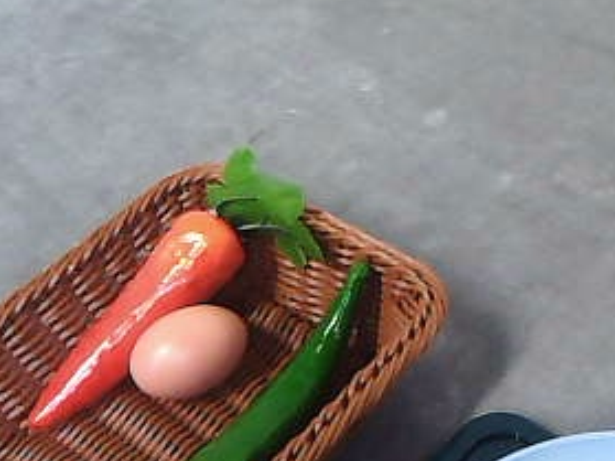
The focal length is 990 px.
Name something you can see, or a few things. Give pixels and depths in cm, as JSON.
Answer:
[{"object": "long green pepper", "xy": [245, 435], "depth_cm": 45.9}, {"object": "tan egg", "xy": [186, 351], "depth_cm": 49.9}, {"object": "red-orange carrot", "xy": [135, 325], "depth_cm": 51.7}]

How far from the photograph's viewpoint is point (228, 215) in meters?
0.539

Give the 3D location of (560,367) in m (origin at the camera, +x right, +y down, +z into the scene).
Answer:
(0.129, 0.070, 0.495)

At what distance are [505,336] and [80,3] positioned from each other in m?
0.506

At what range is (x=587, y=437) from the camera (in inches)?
16.68

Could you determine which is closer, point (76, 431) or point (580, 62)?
point (76, 431)

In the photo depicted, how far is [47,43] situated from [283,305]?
0.377m

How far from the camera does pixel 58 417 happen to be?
51.7 centimetres

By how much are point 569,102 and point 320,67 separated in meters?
0.186

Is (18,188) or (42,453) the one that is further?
(18,188)

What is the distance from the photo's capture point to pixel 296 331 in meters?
0.542

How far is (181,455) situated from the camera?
0.501m

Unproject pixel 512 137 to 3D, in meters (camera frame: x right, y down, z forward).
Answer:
(0.130, -0.060, 0.632)

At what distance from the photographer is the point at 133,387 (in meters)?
0.539

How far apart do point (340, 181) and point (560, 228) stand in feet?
0.483

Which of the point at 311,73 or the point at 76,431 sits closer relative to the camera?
the point at 76,431

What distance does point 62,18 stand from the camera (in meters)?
0.854

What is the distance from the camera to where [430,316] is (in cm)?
46.1
